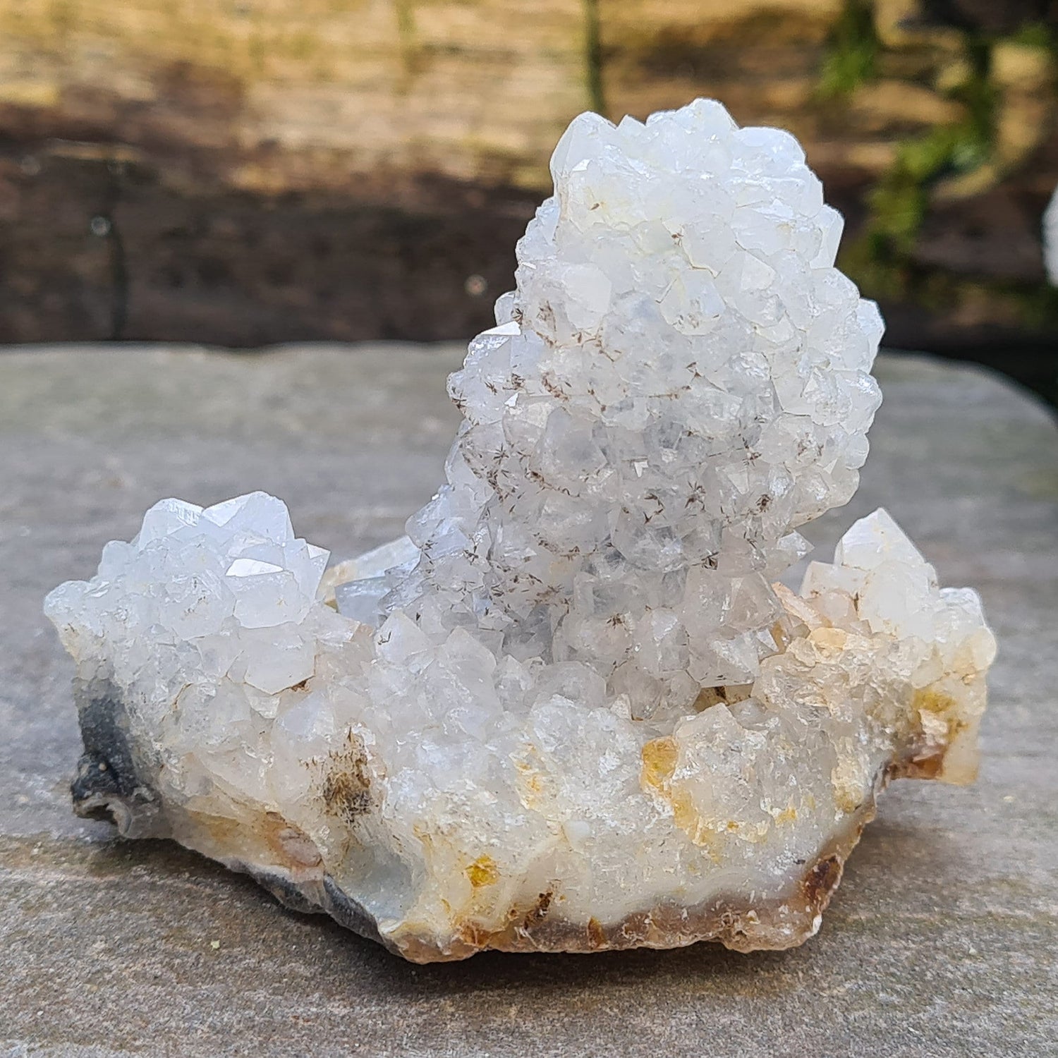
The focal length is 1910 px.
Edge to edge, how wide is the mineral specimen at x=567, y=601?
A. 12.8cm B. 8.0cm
B
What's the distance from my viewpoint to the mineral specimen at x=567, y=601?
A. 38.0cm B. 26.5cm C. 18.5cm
C
